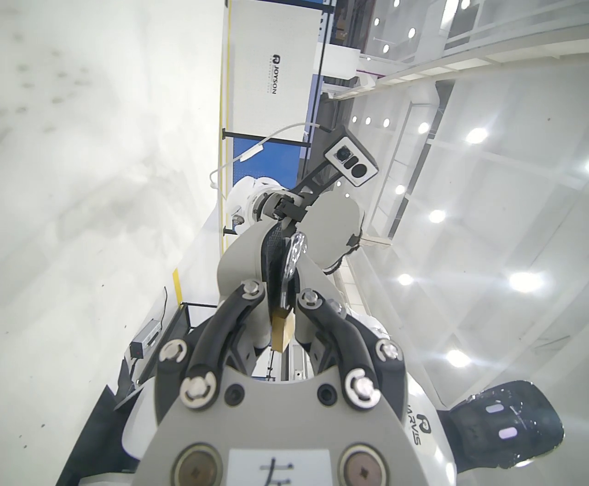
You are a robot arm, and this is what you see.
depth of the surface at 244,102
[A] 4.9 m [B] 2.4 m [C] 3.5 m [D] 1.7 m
B
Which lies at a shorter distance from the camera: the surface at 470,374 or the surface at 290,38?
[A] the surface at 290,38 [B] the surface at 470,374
A
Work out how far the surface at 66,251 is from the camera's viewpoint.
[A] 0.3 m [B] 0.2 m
B
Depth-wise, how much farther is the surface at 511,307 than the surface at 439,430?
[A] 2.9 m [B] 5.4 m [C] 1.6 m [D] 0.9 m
A
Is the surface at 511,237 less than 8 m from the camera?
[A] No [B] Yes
B
